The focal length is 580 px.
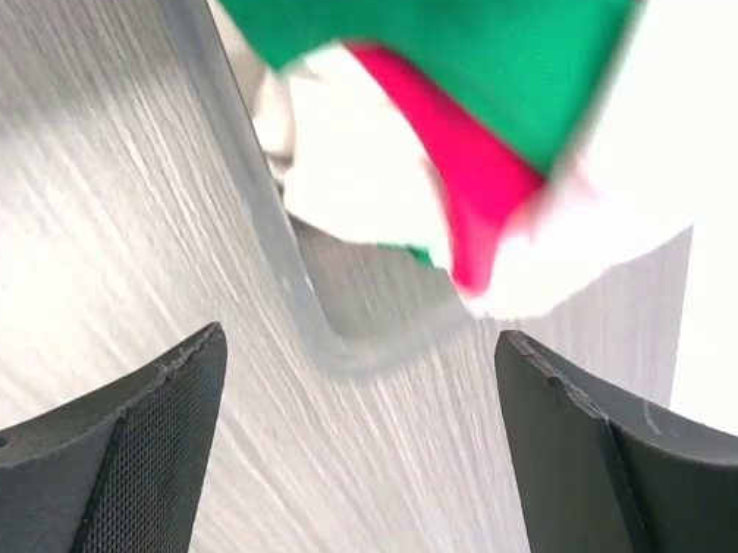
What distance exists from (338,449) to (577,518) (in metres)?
0.36

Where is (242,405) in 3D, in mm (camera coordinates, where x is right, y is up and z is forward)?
(-79, -81, 365)

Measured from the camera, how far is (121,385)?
0.337 feet

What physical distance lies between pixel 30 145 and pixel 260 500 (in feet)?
0.94

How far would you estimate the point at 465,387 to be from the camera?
490 millimetres

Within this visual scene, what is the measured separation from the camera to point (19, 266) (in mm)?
256

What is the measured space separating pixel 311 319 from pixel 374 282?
0.157ft

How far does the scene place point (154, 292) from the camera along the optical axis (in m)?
0.30

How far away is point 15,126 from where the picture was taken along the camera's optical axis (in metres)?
0.23

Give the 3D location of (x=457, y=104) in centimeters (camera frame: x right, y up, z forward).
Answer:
(2.5, 4.9, 16.4)

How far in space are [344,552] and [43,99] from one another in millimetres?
429

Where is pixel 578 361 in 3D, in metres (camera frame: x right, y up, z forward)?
(0.213, -0.086, 0.581)

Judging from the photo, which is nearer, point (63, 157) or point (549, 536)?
point (549, 536)

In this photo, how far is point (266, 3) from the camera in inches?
5.87

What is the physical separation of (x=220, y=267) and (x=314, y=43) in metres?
0.18

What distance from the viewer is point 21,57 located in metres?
0.22

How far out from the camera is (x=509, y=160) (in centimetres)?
17.7

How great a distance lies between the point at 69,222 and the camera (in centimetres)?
25.9

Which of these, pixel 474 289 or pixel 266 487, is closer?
pixel 474 289

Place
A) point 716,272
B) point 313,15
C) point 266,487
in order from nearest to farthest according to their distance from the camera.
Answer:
point 313,15 → point 266,487 → point 716,272

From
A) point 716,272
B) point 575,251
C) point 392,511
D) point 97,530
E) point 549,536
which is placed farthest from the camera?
point 716,272

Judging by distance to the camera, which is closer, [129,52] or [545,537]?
[545,537]

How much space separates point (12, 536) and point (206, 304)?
0.26 m
